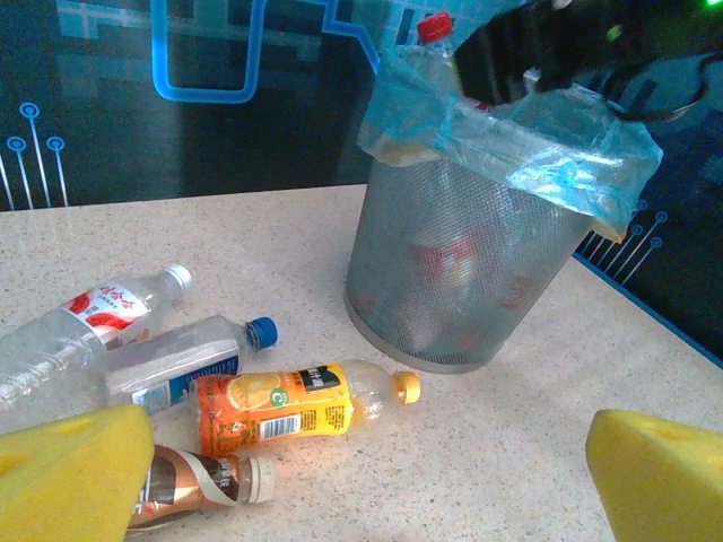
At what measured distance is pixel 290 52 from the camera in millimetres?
595

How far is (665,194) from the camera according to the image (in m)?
0.706

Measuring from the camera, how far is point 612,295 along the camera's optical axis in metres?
0.734

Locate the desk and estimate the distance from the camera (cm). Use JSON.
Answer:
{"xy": [508, 452], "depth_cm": 43.8}

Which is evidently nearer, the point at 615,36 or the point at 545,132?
the point at 615,36

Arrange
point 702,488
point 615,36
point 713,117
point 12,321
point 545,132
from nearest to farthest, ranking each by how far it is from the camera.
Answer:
point 702,488 → point 615,36 → point 12,321 → point 545,132 → point 713,117

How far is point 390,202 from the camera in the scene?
40.9 cm

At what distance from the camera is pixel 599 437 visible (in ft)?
0.290

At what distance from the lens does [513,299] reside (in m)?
0.425

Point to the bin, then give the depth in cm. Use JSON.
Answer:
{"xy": [452, 282], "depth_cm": 40.9}

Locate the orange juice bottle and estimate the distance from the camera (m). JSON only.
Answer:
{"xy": [296, 403], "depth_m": 0.358}

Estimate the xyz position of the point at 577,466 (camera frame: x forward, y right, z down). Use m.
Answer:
(0.444, 0.221, 0.201)

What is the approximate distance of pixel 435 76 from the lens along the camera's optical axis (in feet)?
1.629

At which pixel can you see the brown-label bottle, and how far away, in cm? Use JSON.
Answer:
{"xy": [209, 480], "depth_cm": 30.9}

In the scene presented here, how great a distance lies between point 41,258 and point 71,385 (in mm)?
210

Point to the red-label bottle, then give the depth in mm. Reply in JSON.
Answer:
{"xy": [107, 316], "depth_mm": 370}

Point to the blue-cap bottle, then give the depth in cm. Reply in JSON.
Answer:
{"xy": [186, 361], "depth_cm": 36.9}

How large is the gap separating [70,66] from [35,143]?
100mm

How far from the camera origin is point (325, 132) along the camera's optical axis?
70.6cm

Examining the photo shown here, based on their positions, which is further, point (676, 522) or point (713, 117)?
point (713, 117)

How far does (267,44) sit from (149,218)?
27.7cm

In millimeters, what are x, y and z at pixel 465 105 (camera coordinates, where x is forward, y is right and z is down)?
(315, 75, -119)

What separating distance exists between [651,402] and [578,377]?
9.6cm
